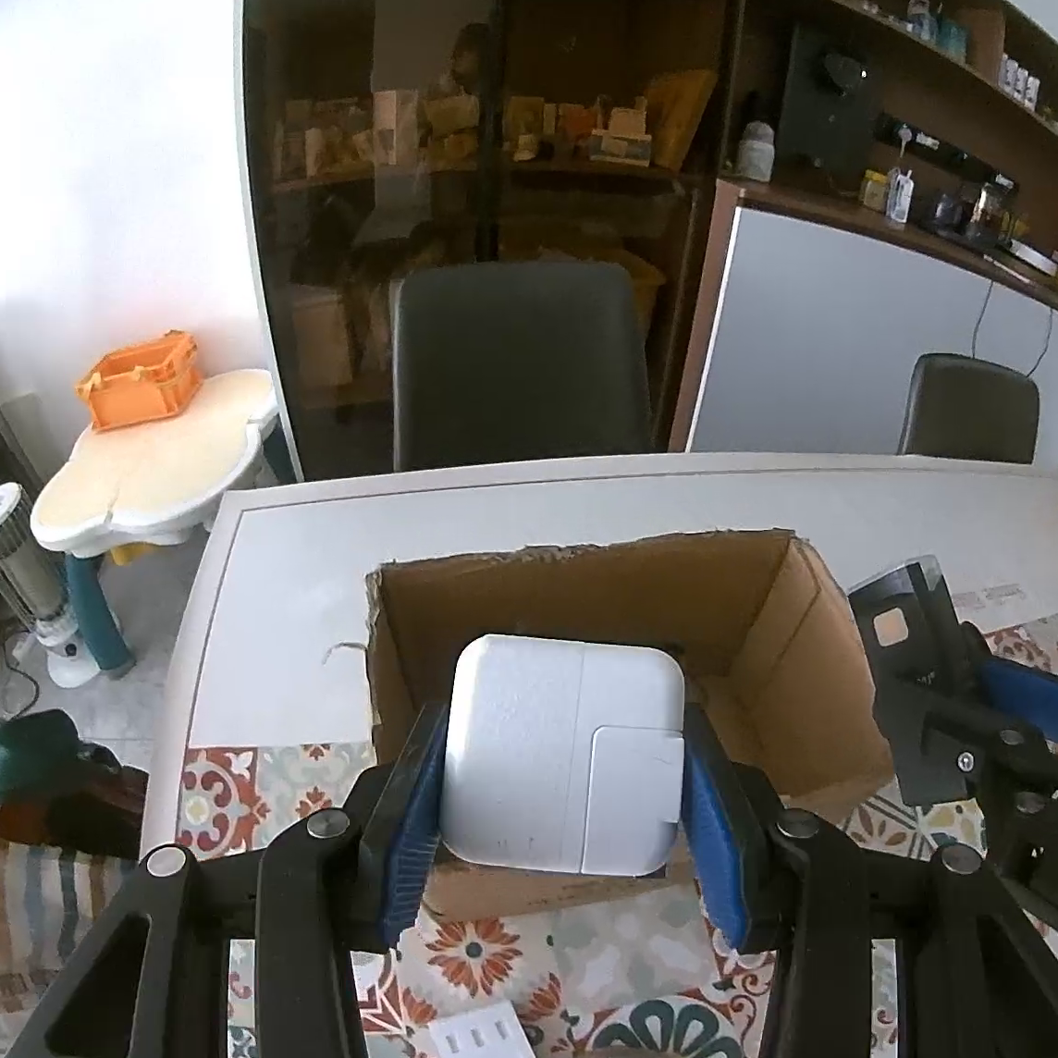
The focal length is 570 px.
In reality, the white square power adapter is 4.3 cm wide.
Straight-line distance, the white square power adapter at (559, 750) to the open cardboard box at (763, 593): 26.7 cm.
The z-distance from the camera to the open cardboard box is 33.3 cm.
